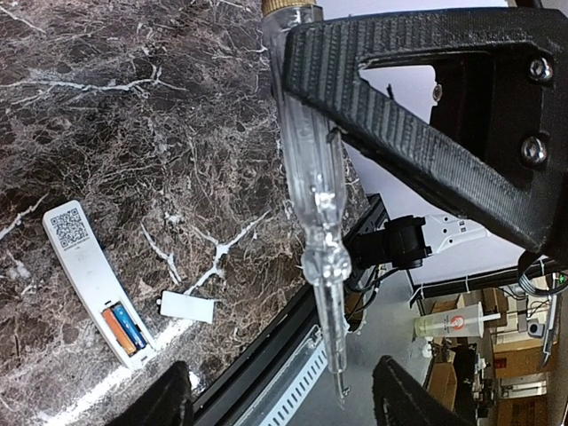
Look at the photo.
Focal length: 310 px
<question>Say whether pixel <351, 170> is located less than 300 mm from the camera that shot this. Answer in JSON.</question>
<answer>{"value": false}</answer>
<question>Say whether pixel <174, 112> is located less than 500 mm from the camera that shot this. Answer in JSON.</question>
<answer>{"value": true}</answer>
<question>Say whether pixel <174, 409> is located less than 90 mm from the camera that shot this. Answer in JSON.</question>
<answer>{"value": true}</answer>
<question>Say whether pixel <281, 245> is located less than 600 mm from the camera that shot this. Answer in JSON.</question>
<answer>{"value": true}</answer>
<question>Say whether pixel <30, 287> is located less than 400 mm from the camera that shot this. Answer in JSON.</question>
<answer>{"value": true}</answer>
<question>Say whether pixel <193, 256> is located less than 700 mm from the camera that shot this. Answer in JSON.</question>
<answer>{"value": true}</answer>
